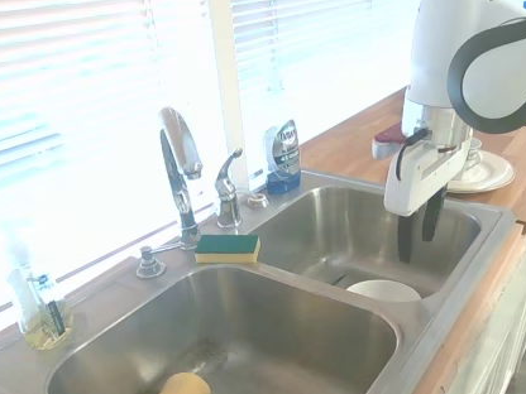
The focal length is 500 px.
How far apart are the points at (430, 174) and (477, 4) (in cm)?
19.9
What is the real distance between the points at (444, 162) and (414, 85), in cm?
11.8
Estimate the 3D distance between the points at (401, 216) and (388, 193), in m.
0.063
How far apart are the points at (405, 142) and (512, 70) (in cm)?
15.3
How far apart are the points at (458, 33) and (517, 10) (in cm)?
6.6
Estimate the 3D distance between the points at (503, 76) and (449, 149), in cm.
17.8
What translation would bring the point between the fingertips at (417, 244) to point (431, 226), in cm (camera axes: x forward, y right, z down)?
1.7, 2.5, -2.8
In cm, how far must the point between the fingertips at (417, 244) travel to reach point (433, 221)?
4.5
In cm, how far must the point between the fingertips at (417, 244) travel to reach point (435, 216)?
5.1
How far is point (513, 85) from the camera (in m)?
0.471
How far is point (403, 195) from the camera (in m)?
0.615
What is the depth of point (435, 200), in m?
0.749
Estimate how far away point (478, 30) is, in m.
0.559
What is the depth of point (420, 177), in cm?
63.0
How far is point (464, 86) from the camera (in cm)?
49.5
